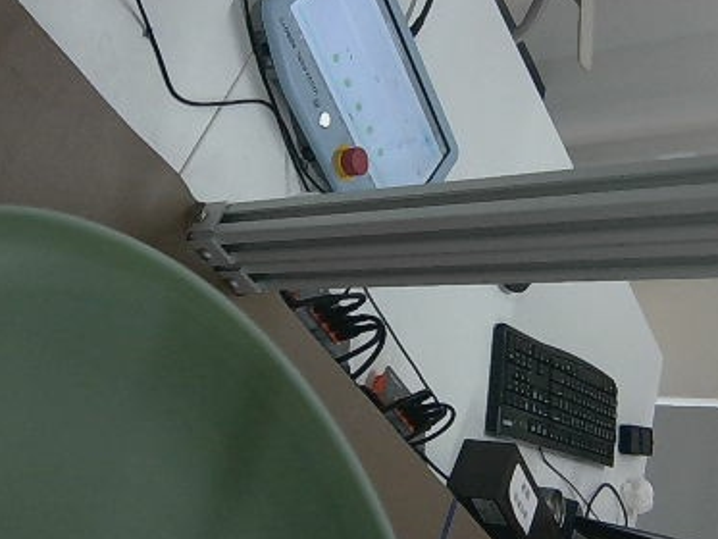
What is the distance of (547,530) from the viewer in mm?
1161

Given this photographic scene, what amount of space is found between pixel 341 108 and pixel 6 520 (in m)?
0.702

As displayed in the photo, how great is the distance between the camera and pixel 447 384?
1.079 metres

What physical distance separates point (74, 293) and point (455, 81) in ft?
3.148

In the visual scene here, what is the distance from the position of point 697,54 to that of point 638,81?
7.41 inches

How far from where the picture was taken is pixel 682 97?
106.25 inches

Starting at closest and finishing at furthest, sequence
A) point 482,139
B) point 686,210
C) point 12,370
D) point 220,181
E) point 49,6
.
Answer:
1. point 12,370
2. point 686,210
3. point 49,6
4. point 220,181
5. point 482,139

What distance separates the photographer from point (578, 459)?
1.417m

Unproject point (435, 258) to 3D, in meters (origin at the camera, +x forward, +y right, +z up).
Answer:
(0.506, 0.044, 0.006)

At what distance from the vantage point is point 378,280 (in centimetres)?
54.5

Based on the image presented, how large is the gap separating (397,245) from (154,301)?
304mm

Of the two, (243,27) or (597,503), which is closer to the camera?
(243,27)

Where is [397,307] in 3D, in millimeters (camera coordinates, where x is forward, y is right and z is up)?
(987, 42, -41)

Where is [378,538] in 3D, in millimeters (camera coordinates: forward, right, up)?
(206, 4, -61)

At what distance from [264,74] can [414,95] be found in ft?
0.755

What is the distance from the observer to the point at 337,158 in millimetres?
856

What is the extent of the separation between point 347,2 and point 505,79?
1.389ft

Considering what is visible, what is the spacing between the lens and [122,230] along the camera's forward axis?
547 mm

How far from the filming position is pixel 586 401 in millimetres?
1404

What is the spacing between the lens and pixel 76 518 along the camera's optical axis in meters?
0.211

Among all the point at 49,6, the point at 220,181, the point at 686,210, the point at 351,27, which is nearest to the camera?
the point at 686,210

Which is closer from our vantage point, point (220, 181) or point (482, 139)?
point (220, 181)
